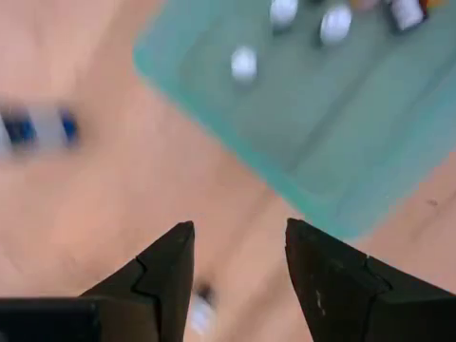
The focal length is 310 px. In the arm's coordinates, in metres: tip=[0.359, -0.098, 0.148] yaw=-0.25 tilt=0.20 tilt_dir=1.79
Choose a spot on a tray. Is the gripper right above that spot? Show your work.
Tray: at (358, 133)
Going straight down, the gripper lands at: (237, 164)
Gap right in the picture ≈ 0.097 m
Gap up in the picture ≈ 0.028 m
Picture right, in the arm's axes = (cos(yaw), sin(yaw)) = (cos(-0.25), sin(-0.25)) = (0.969, -0.247)
Picture up, in the arm's axes = (-sin(yaw), cos(yaw)) = (0.247, 0.969)
Move = gap right × picture right + gap up × picture up = 0.097 × (0.969, -0.247) + 0.028 × (0.247, 0.969) = (0.101, 0.003) m
New position = tip + move = (0.359, -0.098) + (0.101, 0.003) = (0.460, -0.095) m
Length of the move = √(0.101² + 0.003²) = 0.101 m
Lined up (within 0.02 m)? 0.101 ≥ 0.02, so no
